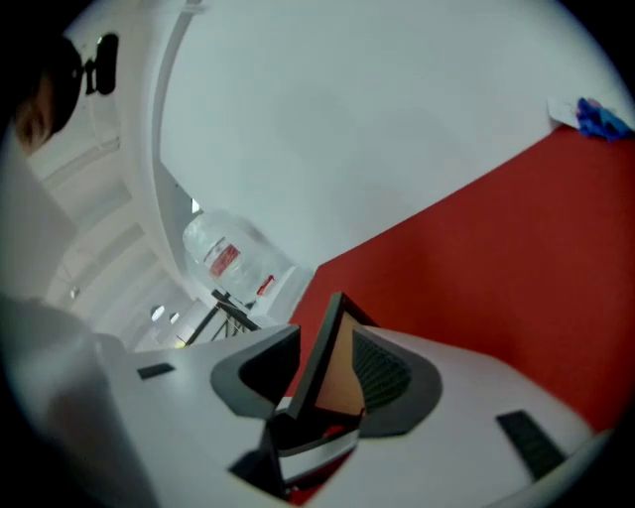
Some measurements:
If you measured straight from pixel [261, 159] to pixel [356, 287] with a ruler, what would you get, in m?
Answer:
Roughly 0.556 m.
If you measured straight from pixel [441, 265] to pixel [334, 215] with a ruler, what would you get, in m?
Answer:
Roughly 0.376 m.
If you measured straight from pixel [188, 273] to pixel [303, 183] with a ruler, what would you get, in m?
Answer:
Roughly 4.781 m.
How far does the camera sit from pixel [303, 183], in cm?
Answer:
Approximately 49.5 cm.
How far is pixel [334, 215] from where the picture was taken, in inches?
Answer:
The depth is 20.9 in.
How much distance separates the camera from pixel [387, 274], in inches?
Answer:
It's 13.4 in away.
